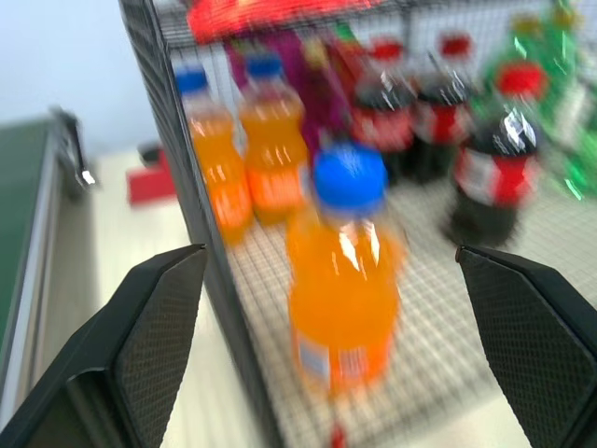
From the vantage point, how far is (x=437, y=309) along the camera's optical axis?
11.34 inches

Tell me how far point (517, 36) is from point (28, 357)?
0.528 m

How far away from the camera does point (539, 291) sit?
0.069 meters

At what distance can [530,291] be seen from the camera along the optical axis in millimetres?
70

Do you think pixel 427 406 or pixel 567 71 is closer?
pixel 427 406

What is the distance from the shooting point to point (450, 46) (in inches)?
13.81

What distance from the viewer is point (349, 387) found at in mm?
220

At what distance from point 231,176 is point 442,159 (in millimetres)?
228

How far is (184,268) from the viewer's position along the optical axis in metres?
0.086

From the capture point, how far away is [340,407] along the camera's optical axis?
0.230 m

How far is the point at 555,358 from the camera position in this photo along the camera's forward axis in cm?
6.4

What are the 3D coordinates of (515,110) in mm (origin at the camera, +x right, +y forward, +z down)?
(158, 267, -84)

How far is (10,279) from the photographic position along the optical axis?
239 millimetres

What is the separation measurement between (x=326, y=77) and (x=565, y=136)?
0.265 m

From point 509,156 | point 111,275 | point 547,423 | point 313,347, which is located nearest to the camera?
point 547,423

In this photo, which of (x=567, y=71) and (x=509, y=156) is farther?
(x=567, y=71)

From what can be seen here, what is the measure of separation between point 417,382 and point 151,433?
21.3 cm

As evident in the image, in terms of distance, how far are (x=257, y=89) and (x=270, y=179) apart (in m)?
0.080

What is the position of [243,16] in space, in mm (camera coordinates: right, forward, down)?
(-20, 135, -77)

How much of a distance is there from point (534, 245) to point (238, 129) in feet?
0.971

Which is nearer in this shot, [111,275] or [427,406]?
[427,406]

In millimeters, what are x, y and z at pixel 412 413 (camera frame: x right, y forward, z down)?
(70, 224, 115)

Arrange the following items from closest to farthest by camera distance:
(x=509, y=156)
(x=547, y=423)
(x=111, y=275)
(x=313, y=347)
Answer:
1. (x=547, y=423)
2. (x=313, y=347)
3. (x=509, y=156)
4. (x=111, y=275)
